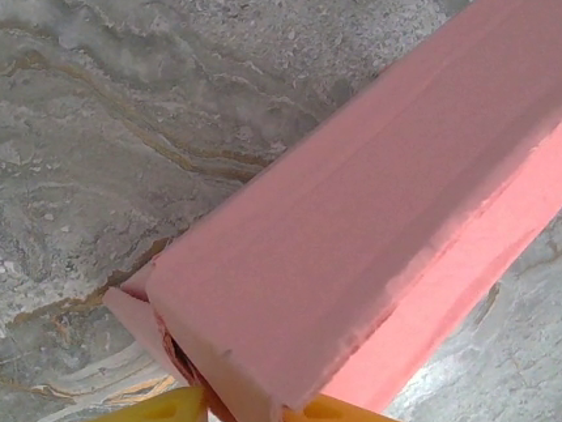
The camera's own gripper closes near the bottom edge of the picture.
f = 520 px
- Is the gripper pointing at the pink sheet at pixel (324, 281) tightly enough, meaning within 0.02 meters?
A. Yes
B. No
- B
